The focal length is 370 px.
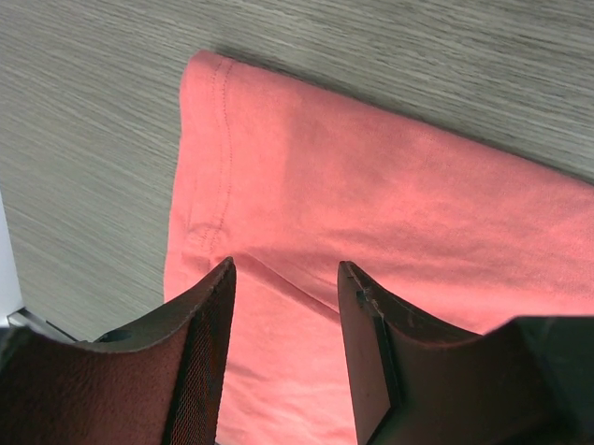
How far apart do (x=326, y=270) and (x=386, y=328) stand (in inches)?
5.73

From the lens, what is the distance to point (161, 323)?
83 mm

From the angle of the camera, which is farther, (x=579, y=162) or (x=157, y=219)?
(x=157, y=219)

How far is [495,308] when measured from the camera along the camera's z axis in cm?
19.1

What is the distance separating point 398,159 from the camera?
18.0cm

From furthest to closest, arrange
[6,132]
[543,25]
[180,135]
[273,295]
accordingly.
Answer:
[6,132] → [273,295] → [180,135] → [543,25]

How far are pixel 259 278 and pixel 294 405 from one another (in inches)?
4.60

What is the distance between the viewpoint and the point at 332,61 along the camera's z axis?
0.574 ft

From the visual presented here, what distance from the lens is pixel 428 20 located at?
0.153m

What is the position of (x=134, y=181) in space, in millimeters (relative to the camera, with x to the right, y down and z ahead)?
(-117, -29, 262)

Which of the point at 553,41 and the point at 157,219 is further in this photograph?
the point at 157,219

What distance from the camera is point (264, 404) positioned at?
30.5 centimetres

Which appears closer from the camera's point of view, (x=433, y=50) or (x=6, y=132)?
(x=433, y=50)

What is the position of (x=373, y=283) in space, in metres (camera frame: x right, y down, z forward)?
(0.024, 0.019, 0.115)

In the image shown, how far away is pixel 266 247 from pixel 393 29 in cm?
14.1

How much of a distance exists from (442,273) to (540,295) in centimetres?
4.6

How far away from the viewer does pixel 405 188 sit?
0.185 meters

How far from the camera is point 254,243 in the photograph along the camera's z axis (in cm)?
23.9

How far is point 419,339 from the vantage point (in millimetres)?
70

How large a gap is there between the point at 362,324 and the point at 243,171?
0.145 meters

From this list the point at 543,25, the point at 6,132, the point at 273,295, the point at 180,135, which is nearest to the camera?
the point at 543,25

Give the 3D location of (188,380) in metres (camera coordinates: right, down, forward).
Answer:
(-0.023, 0.034, 0.077)

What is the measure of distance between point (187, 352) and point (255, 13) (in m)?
0.167
